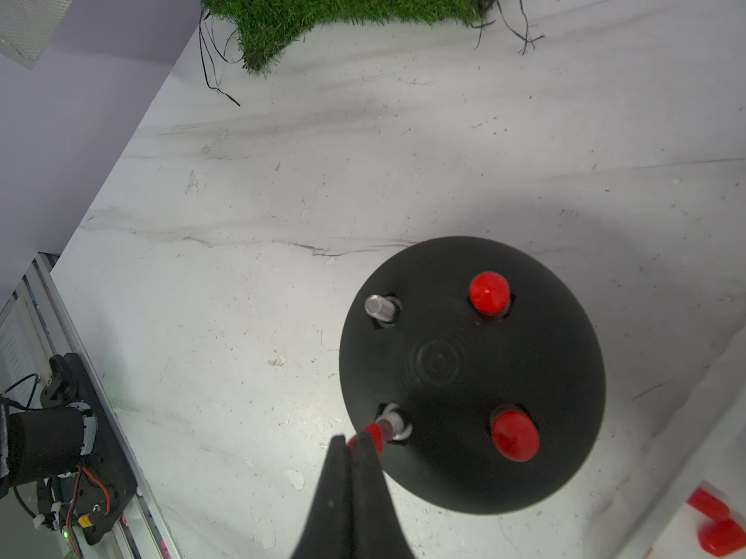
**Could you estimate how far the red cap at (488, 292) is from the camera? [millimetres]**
99 millimetres

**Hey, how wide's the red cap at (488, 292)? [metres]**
0.013 metres

